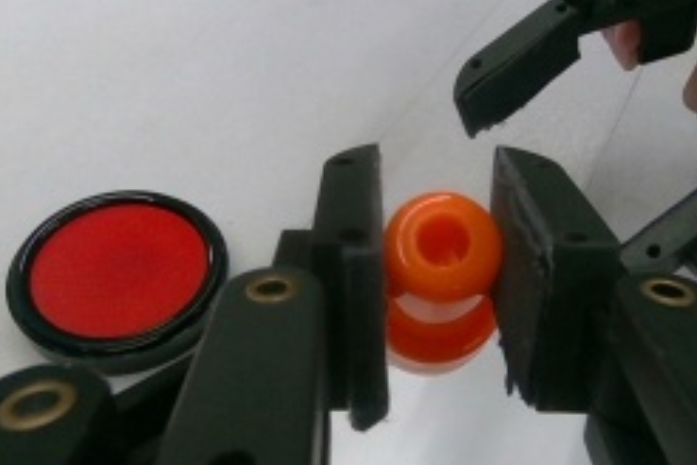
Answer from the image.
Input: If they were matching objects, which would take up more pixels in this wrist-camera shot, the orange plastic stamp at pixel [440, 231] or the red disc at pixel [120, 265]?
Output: the orange plastic stamp
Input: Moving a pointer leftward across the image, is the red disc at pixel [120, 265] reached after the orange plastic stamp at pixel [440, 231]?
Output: yes
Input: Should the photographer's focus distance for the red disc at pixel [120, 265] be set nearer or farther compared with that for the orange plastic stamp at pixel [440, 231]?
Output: farther
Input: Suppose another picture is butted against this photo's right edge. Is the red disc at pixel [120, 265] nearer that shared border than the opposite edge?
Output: no
